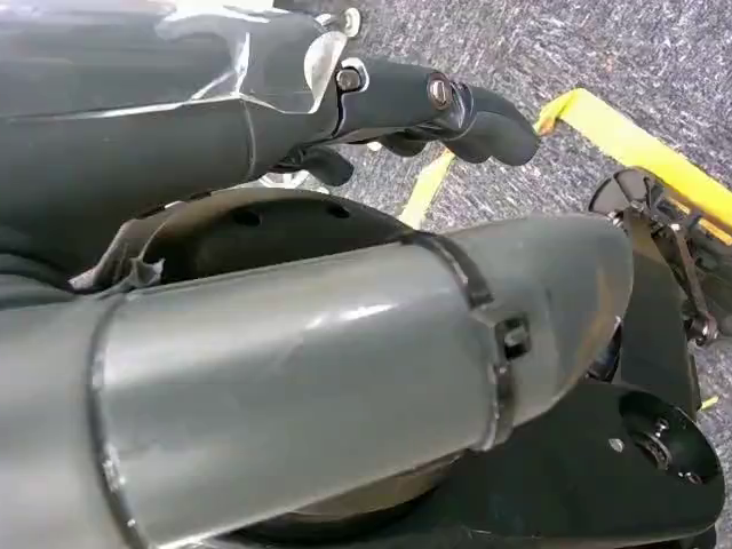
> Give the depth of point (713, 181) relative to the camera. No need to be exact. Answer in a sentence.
Point (713, 181) sits 53 cm from the camera.
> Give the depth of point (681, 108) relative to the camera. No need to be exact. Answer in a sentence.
Point (681, 108) sits 55 cm from the camera.
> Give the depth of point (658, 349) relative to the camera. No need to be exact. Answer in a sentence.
Point (658, 349) sits 28 cm from the camera.
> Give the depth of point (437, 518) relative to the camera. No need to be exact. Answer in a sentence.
Point (437, 518) sits 14 cm from the camera.
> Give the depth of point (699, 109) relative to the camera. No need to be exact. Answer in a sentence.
Point (699, 109) sits 53 cm from the camera.
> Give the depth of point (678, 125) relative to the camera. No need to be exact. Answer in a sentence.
Point (678, 125) sits 55 cm from the camera.
